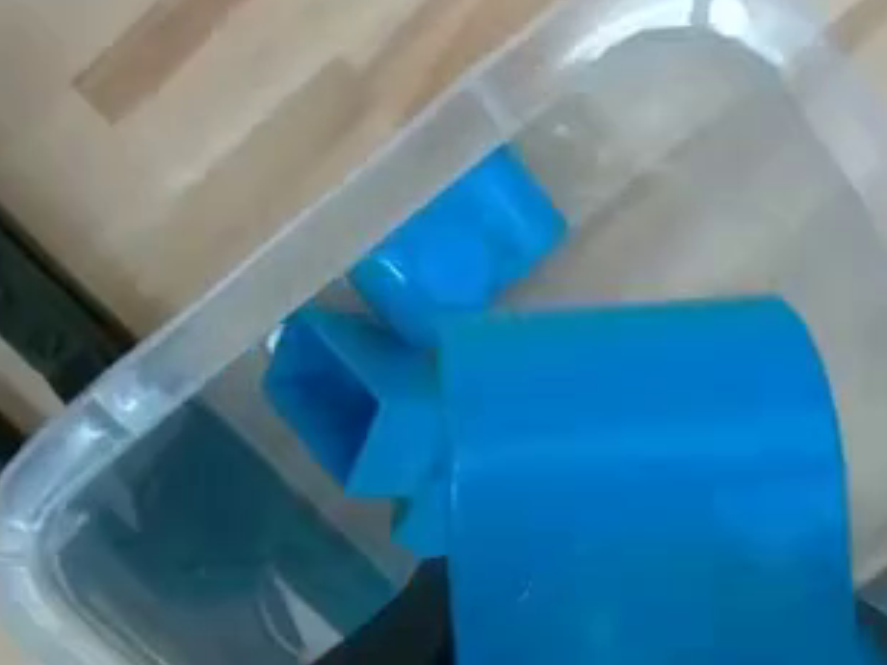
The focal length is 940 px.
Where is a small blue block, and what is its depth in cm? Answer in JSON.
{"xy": [475, 241], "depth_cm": 26.1}
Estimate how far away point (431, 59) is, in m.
0.285
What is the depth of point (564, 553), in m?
0.075
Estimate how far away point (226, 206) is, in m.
0.297
